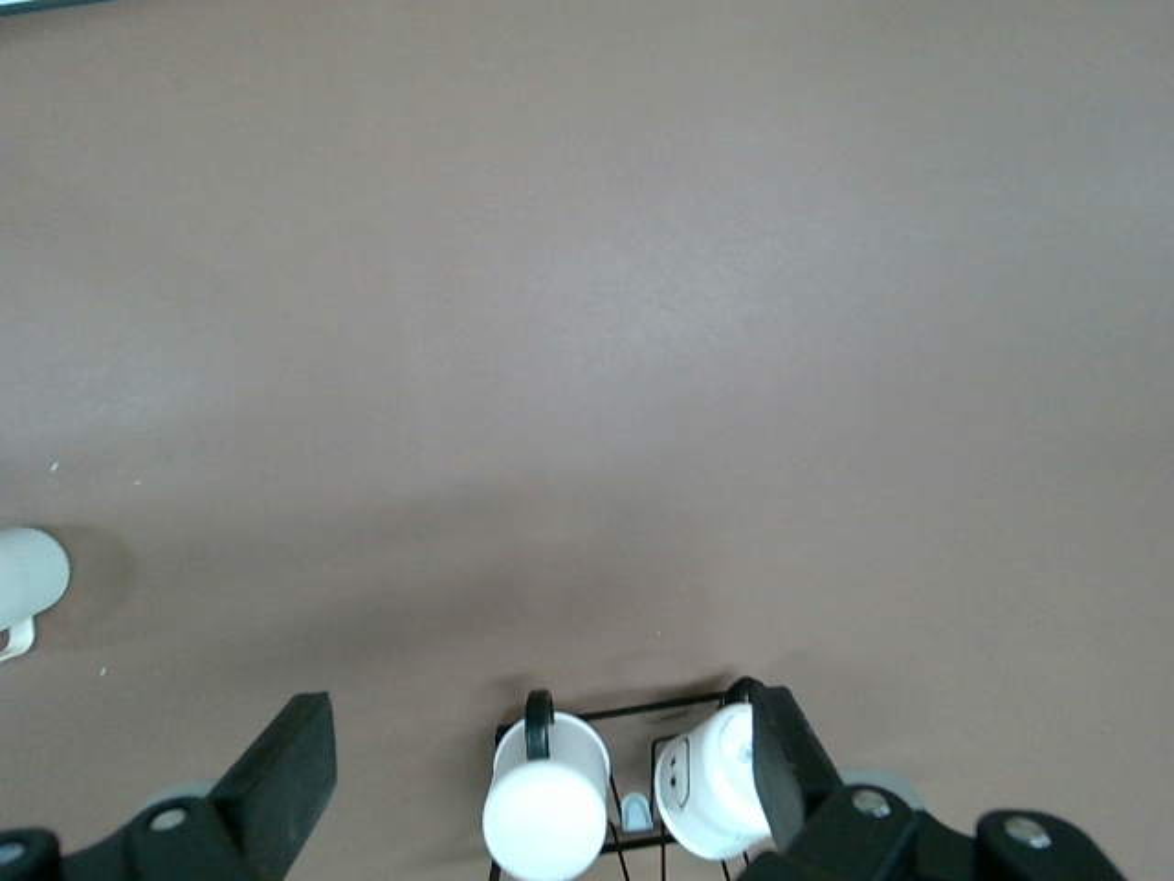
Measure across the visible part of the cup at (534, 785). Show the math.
Physical size ≈ 8.3 cm
Edge pixels: (492, 783), (605, 790)
Size in pixels = √((605 - 492)² + (790 - 783)²) = 113 px
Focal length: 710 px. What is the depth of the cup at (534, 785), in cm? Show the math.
Depth = focal length · physical size / size in pixels = 710 · 8.3 / 113 = 52.2 cm
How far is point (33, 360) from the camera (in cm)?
59.6
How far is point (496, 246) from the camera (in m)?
0.59
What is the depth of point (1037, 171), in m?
0.59
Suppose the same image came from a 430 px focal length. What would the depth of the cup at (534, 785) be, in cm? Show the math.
Depth = focal length · physical size / size in pixels = 430 · 8.3 / 113 = 31.6 cm
